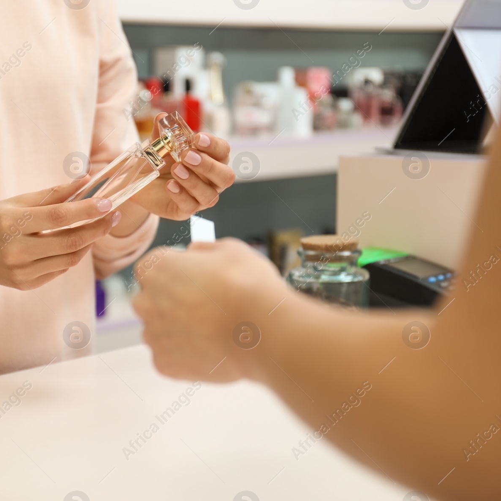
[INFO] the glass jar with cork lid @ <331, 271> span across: 10.3 cm.
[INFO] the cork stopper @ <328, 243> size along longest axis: 6.7 cm.
